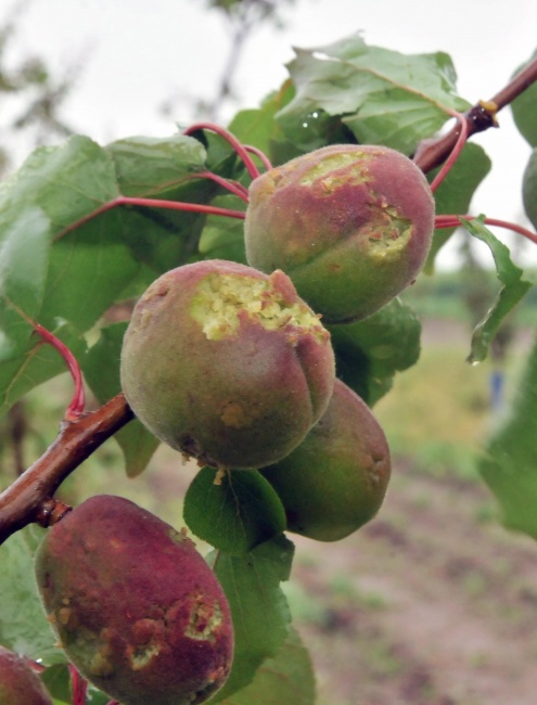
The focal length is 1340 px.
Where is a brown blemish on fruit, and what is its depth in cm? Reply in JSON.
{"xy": [203, 618], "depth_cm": 24.2}
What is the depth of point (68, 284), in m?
0.310
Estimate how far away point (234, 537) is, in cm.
26.8
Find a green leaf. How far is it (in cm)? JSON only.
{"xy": [372, 91], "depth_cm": 33.1}
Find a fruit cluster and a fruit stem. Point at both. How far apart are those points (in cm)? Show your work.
Fruit cluster: pixel (240, 414), depth ≈ 22.8 cm
Fruit stem: pixel (151, 205), depth ≈ 30.6 cm
Difference in the image plane ≈ 4.9 cm
Depth difference = 30.6 − 22.8 = 7.8 cm
Distance = √(difference in the image plane² + depth difference²) = √(4.9² + 7.8²) = 9.2 cm
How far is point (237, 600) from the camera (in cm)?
28.5
